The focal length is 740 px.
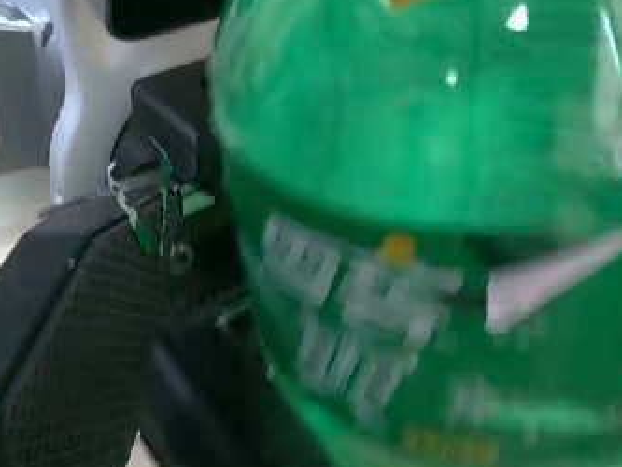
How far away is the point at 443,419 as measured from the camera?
0.075 m

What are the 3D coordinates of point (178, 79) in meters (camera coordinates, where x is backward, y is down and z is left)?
(-0.126, -0.026, 0.023)

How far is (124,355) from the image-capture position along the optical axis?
0.082 m

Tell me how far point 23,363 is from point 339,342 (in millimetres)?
29

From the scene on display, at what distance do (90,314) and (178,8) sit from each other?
64 millimetres

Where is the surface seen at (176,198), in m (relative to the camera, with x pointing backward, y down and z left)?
(-0.116, -0.006, 0.021)

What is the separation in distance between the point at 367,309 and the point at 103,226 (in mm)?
30

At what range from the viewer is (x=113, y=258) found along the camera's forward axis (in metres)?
0.080

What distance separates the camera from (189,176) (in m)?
0.117

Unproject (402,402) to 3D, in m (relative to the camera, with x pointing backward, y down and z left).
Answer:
(-0.076, 0.017, -0.009)

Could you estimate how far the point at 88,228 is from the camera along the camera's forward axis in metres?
0.079

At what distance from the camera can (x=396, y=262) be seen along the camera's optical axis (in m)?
0.067

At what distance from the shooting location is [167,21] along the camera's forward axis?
120 mm

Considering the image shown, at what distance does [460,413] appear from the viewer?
7.4cm

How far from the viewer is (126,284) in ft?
0.272
